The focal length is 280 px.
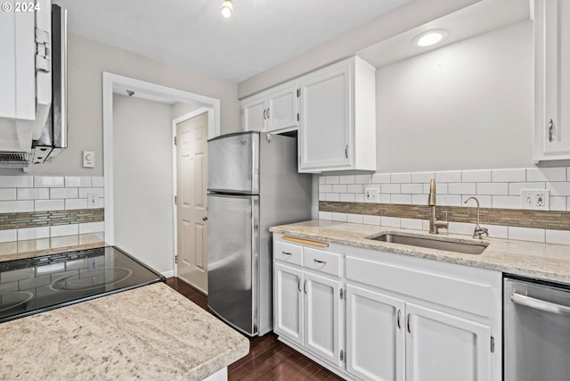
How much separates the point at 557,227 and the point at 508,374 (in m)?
0.84

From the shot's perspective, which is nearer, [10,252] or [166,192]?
[10,252]

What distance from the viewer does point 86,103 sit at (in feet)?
6.90

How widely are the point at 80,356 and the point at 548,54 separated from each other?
77.3 inches

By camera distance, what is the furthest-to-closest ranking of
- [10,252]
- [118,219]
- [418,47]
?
[118,219] > [418,47] > [10,252]

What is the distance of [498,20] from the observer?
5.26 feet

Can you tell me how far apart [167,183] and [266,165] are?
6.48 feet

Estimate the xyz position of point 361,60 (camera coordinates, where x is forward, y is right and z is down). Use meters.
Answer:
(2.07, 0.56, -0.96)

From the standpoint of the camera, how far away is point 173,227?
3.66m

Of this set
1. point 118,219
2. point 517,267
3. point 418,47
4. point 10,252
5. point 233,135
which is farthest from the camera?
point 118,219

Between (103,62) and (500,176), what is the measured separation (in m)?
2.87

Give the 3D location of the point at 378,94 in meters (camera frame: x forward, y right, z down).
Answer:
(2.21, 0.73, -0.76)

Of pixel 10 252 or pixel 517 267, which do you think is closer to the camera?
pixel 517 267

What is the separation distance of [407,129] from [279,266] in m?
1.38

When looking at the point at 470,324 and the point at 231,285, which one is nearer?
the point at 470,324

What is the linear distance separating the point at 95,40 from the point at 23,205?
1298 mm

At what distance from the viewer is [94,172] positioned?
2.12 metres

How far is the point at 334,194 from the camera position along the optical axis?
2469 mm

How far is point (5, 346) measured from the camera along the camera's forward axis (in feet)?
1.86

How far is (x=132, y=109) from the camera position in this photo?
3283 mm

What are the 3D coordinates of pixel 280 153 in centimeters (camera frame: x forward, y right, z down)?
(231, -4, -30)

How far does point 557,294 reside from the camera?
102cm

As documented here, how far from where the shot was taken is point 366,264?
156 centimetres
